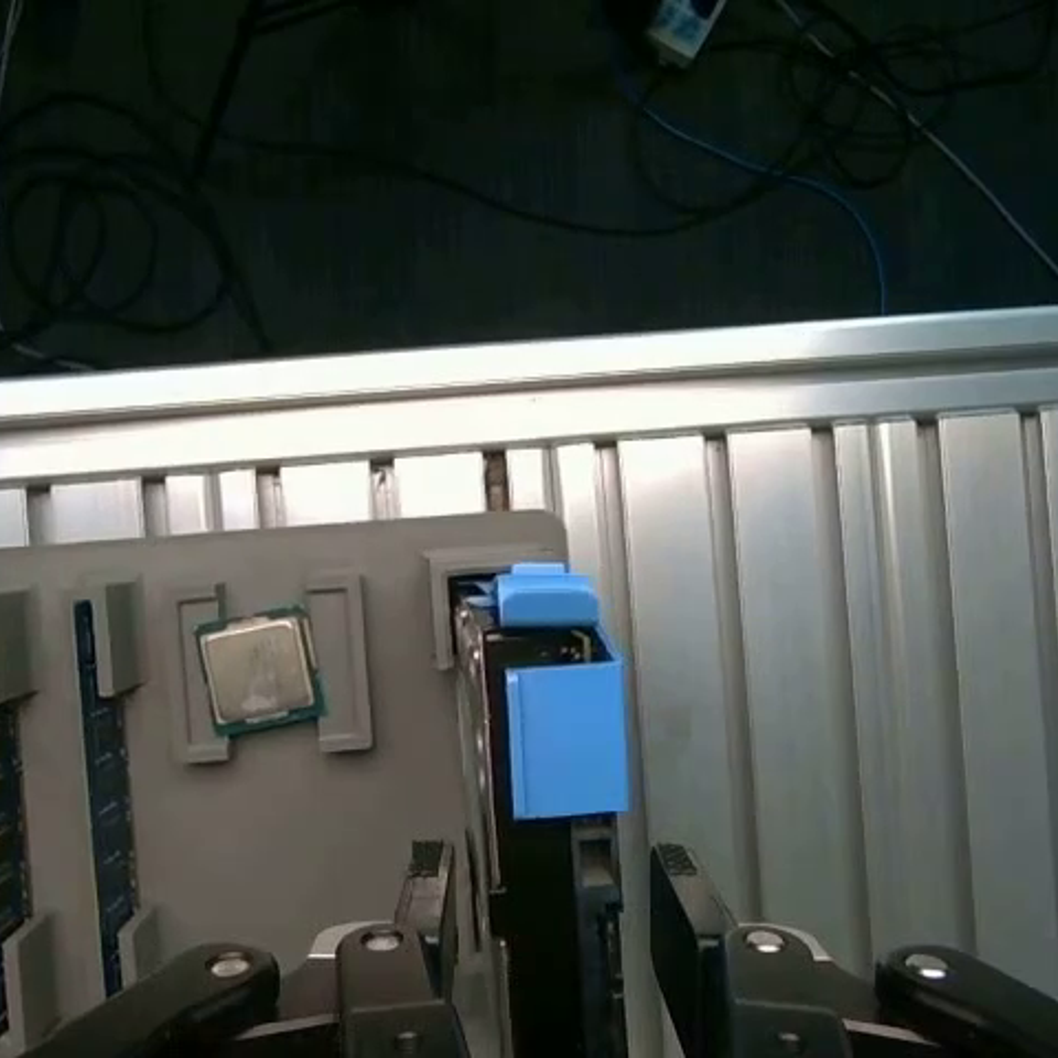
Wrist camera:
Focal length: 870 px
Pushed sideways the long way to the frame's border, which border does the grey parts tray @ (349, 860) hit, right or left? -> Right
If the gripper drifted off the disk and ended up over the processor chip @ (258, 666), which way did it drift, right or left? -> Left
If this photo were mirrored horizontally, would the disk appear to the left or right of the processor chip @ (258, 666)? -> Left
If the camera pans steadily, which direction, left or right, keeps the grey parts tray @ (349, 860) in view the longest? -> Left
